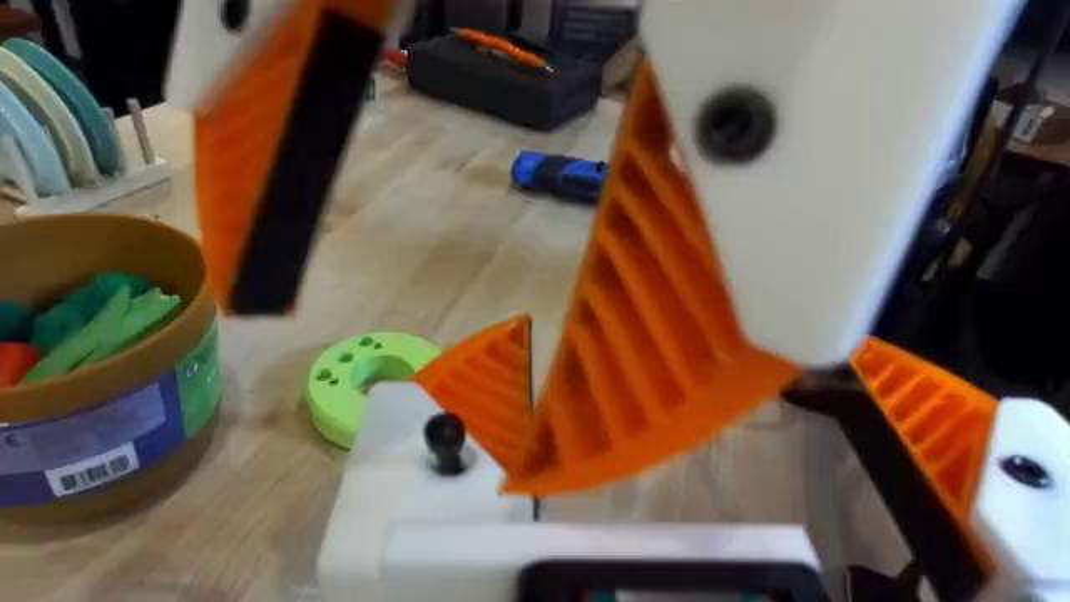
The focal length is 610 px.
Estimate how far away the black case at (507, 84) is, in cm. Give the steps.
Physical size ~ 26.6 cm
Edges: (408, 66), (596, 101)
Size in pixels = sqrt((596 - 408)**2 + (101 - 66)**2) = 191 px
Depth = focal length * physical size / size in pixels = 610 * 26.6 / 191 = 85.0 cm
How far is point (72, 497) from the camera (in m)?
0.27
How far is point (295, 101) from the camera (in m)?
0.17
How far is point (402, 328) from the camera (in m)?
0.44
